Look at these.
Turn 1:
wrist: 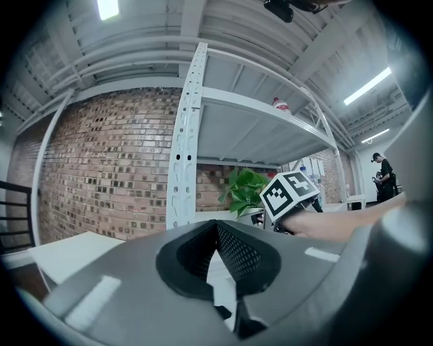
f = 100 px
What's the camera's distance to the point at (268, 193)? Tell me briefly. Around 0.19 m.
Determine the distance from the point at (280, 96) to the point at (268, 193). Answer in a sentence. I'd say 0.87 m.
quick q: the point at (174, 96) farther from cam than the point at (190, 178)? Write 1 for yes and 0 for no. 1
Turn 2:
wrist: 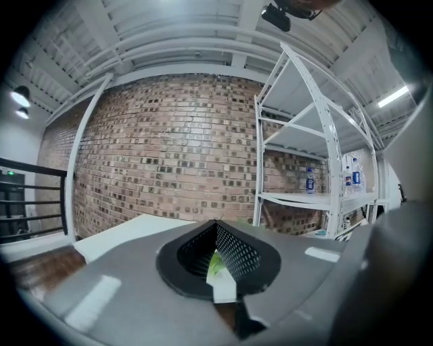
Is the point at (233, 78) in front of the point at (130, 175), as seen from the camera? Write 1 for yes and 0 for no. 0
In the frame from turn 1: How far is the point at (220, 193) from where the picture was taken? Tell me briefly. About 0.84 m from the camera.
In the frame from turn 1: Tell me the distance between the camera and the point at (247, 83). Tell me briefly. Estimated at 0.56 m.
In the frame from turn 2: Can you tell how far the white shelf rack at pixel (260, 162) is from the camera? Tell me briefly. Roughly 0.78 m from the viewpoint.
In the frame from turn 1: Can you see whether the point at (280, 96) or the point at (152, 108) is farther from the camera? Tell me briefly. The point at (152, 108).
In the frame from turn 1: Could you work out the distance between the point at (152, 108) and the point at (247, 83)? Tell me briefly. 0.92 m
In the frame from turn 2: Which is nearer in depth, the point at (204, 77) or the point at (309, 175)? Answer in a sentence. The point at (309, 175) is closest.
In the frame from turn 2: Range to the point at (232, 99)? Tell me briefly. Approximately 0.92 m.
